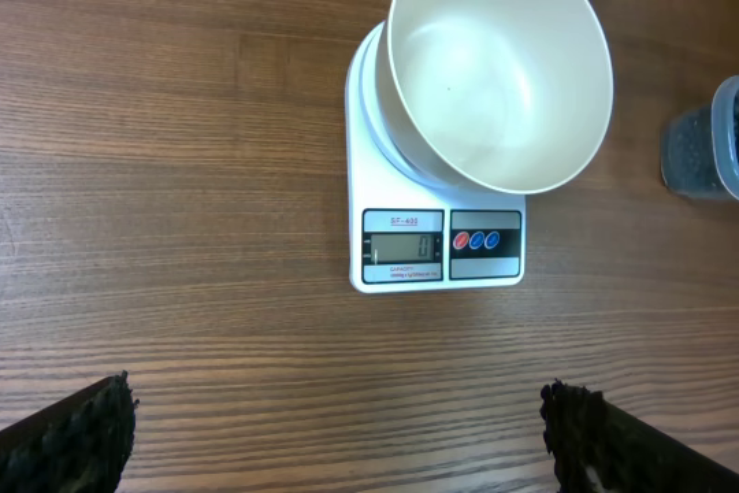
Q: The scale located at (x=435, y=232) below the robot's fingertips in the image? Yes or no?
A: No
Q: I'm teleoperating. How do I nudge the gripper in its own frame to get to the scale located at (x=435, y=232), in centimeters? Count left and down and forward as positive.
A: (-6.6, 6.7, 24.2)
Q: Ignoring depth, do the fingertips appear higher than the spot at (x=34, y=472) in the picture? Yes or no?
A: Yes
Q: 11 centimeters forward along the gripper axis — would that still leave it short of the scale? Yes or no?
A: Yes
